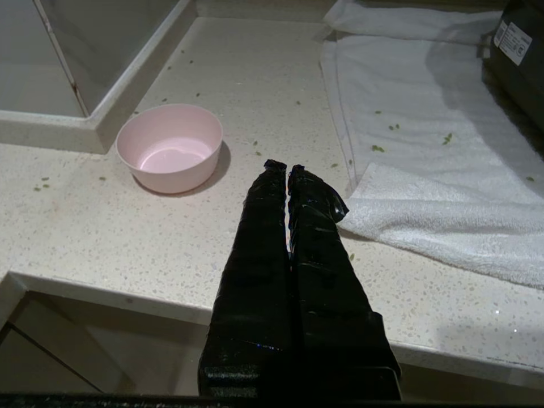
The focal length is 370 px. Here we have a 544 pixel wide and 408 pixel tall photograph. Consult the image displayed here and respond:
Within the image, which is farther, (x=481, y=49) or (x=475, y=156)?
(x=481, y=49)

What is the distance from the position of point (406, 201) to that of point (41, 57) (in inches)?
15.77

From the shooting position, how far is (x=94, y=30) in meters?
0.419

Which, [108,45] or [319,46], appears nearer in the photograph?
[108,45]

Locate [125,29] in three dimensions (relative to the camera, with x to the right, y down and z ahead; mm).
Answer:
(-200, -238, 490)

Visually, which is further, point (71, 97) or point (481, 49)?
point (481, 49)

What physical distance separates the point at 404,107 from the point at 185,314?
38.7 centimetres

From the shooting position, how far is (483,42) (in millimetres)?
589

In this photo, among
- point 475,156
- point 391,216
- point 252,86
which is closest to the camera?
point 391,216

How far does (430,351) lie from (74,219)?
0.363 metres

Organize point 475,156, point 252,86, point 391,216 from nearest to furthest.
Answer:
1. point 391,216
2. point 475,156
3. point 252,86

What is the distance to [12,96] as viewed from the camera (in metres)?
0.415

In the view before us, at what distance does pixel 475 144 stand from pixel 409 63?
0.188 meters

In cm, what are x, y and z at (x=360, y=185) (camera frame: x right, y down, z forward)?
(8.9, -2.0, 38.0)

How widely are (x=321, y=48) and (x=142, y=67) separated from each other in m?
0.296

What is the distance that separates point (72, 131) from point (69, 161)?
3.8cm

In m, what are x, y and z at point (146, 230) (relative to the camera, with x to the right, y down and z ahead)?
(-0.130, 0.027, 0.373)

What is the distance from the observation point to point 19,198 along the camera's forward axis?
0.398 metres

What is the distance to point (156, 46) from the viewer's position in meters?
0.562

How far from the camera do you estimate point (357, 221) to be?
36.0 centimetres

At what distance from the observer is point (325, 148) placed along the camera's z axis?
464mm

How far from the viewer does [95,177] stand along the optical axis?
0.418 meters

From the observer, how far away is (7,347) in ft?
1.168
